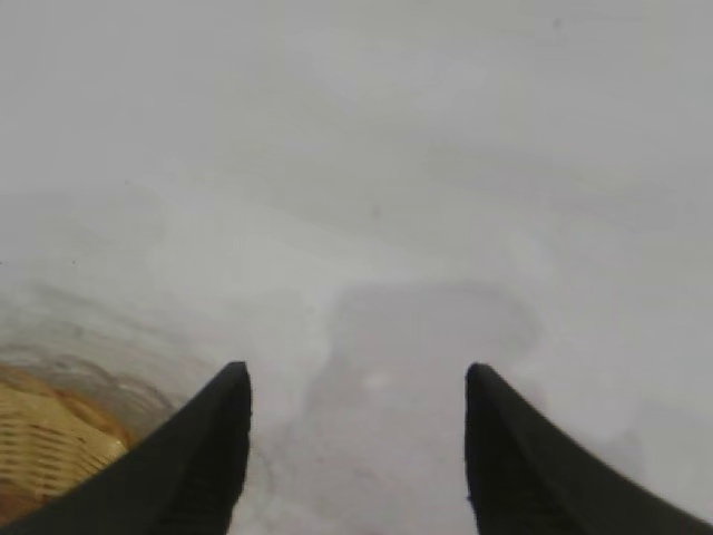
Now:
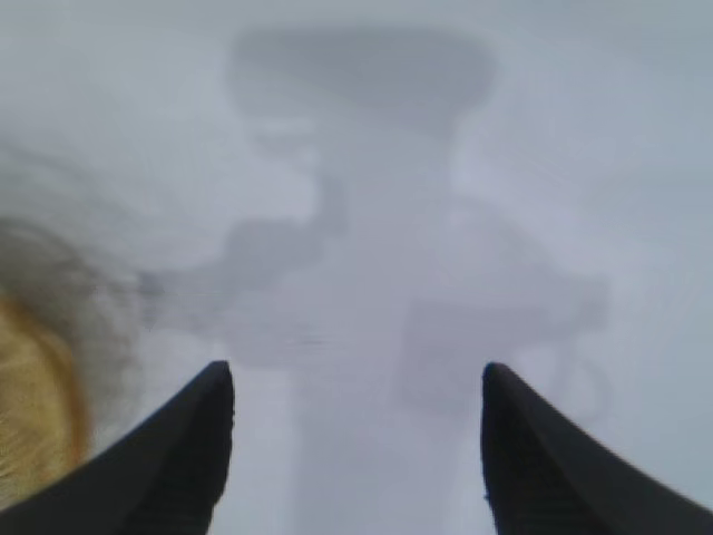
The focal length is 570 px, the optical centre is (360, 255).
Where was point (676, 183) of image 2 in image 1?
[696, 325]
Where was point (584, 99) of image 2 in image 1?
[595, 260]
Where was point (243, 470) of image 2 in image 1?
out of view
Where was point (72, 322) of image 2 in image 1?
hidden
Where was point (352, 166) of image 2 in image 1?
[405, 324]
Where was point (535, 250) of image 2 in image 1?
[577, 392]
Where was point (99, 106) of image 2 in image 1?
[207, 289]
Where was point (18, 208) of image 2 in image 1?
[134, 373]
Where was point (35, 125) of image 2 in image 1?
[157, 306]
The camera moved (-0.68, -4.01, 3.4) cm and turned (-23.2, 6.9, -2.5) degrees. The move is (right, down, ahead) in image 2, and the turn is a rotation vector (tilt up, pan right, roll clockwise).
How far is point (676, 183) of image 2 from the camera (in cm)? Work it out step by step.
In image 1: (696, 325)
Lens distortion: small
Corrected for the turn = (696, 325) rotated by (23.2, -6.9, 2.5) degrees = (618, 105)
Parallax in y = 105 - 183 = -78 px
Pixels from centre = 105 - 255 = -150 px
Depth = (focal length · move down - pixels from centre · move ahead) / parallax = (570 · (-4.01) - (-150) · 3.4) / (-78) = (-2285.7 - (-510)) / (-78) = -1775.7 / (-78) = 22.8 cm
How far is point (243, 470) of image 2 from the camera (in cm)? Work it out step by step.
In image 1: out of view, so can't triangulate
Depth ≈ 24.3 cm
